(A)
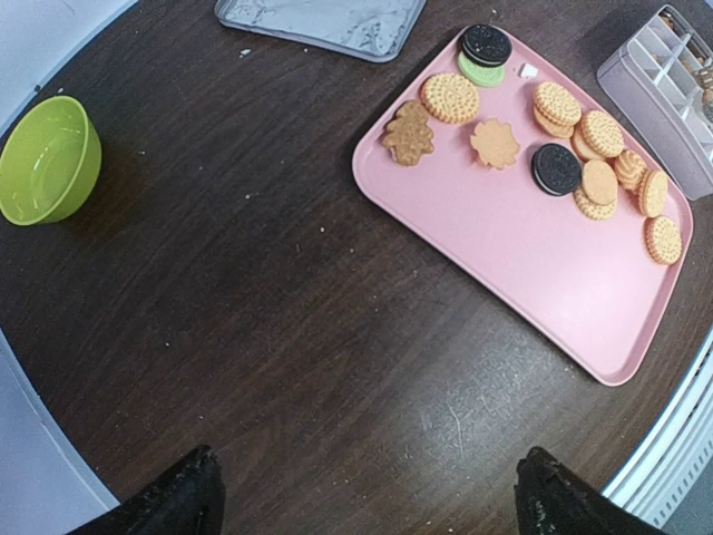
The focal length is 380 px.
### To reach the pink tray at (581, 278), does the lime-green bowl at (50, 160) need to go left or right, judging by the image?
Right

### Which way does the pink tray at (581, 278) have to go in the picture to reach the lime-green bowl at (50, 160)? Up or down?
Up

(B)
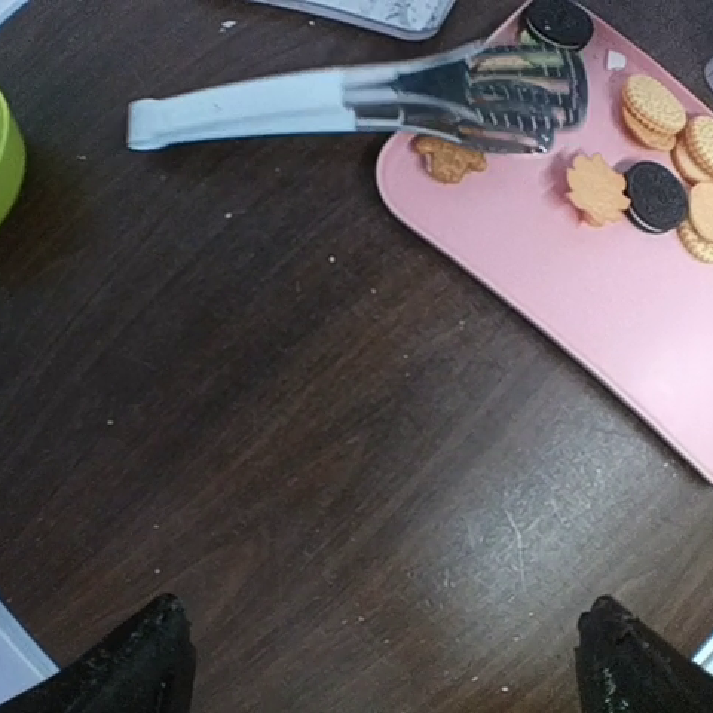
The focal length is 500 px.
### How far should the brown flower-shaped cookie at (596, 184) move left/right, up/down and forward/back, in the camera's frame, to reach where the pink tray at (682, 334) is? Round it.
Right: 2 inches, down: 3 inches, forward: 0 inches

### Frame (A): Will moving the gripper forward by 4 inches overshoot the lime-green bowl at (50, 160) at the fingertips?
No

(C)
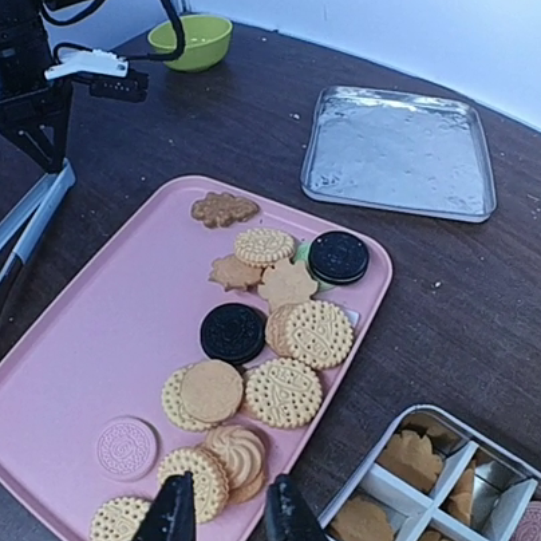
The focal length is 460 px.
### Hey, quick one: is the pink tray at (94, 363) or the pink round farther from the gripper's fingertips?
The pink tray

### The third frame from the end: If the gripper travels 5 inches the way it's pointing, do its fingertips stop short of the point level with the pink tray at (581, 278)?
Yes

